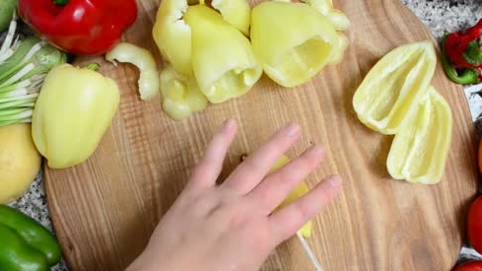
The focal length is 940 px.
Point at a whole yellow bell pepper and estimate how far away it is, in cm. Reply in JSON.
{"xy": [73, 113], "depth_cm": 79.1}
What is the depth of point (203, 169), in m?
0.784
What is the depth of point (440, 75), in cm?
83.9
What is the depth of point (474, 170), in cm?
83.9
